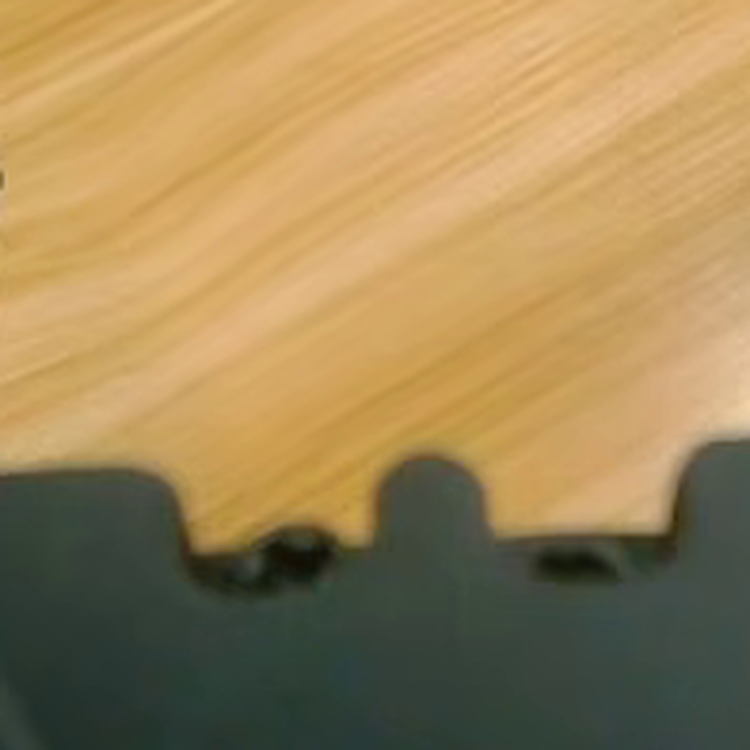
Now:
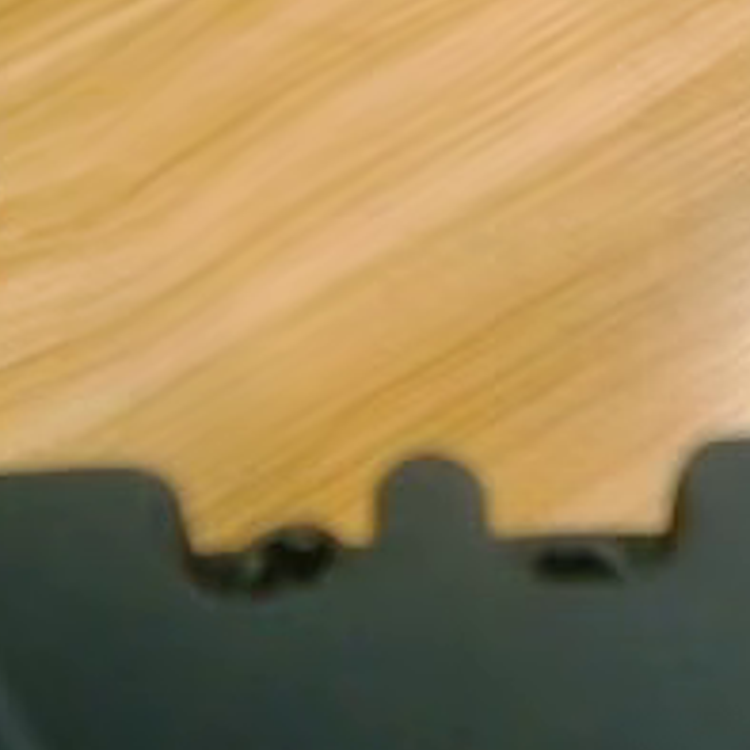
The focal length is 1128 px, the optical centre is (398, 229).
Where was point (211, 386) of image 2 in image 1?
[215, 397]
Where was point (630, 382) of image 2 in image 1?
[614, 390]
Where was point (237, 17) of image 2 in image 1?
[239, 50]
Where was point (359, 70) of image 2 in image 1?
[355, 99]
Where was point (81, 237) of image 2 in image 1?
[91, 257]
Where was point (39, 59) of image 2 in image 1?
[52, 90]
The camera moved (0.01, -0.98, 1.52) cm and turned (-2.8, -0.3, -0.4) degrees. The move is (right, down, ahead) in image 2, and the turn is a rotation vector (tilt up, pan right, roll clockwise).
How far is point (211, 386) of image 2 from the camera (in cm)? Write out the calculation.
Same point in image 1: (215, 397)
Lens distortion: small
Corrected for the turn = (215, 397) rotated by (2.8, 0.3, 0.4) degrees = (221, 340)
Parallax in y = 340 - 386 = -46 px
Pixels from centre = 340 - 229 = 111 px
Depth = (focal length * move down - pixels from centre * move ahead) / parallax = (1128 * (-0.98) - 111 * 1.52) / (-46) = (-1105.44 - 168.72) / (-46) = -1274.16 / (-46) = 27.7 cm
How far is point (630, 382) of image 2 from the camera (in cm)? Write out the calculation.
Same point in image 1: (614, 390)
Lens distortion: small
Corrected for the turn = (614, 390) rotated by (2.8, 0.3, 0.4) degrees = (618, 336)
Parallax in y = 336 - 382 = -46 px
Pixels from centre = 336 - 229 = 107 px
Depth = (focal length * move down - pixels from centre * move ahead) / parallax = (1128 * (-0.98) - 107 * 1.52) / (-46) = (-1105.44 - 162.64) / (-46) = -1268.08 / (-46) = 27.6 cm
